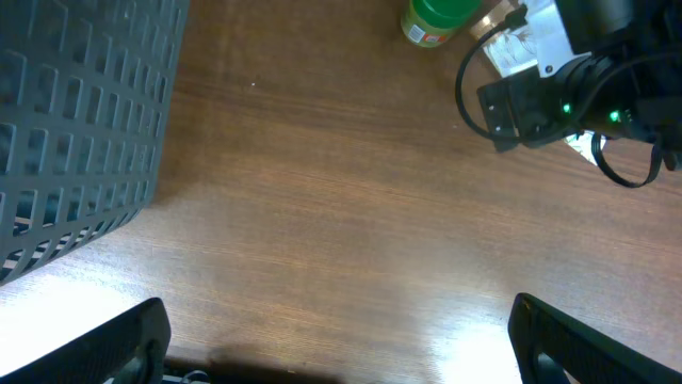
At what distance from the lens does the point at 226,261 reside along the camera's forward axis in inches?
16.60

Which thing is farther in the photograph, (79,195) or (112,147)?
(112,147)

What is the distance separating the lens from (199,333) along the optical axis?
0.42 metres

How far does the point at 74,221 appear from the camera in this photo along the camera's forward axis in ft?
0.83

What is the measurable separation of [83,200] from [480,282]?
0.42 m

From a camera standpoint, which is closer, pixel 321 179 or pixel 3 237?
pixel 3 237

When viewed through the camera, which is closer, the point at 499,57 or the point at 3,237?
the point at 3,237

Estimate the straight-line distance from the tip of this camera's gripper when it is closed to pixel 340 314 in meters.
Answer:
0.35

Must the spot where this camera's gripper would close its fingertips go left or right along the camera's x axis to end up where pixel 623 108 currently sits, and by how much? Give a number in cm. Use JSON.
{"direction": "right", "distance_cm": 17.1}

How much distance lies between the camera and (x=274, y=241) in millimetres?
423

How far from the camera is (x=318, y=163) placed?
42.0 centimetres

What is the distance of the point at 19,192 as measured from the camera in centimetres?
19.9

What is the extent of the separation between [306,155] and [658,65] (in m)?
0.32

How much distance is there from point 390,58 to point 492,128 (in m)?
0.16

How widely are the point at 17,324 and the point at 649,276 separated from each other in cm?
79.2

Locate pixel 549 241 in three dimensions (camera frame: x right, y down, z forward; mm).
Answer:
(262, 62, 436)

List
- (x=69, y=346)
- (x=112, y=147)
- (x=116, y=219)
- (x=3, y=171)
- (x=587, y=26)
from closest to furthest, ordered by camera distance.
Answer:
(x=69, y=346)
(x=3, y=171)
(x=587, y=26)
(x=112, y=147)
(x=116, y=219)

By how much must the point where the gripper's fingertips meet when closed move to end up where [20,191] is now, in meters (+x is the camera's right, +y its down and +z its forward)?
(-0.185, -0.035, 0.102)

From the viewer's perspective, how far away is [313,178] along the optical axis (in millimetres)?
421

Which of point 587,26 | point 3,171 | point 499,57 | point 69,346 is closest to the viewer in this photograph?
point 69,346

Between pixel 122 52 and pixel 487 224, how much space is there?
0.42m

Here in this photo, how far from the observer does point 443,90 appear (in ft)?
1.39

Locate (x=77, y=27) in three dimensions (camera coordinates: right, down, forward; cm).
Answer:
(-16.4, -10.2, 21.2)

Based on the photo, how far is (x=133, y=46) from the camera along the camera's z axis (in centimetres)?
28.5

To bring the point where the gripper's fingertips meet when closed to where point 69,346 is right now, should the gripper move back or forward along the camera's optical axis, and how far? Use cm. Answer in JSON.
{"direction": "back", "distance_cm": 2.8}

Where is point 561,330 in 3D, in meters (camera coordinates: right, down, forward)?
(0.047, 0.029, 0.074)

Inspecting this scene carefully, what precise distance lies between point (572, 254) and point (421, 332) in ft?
0.71
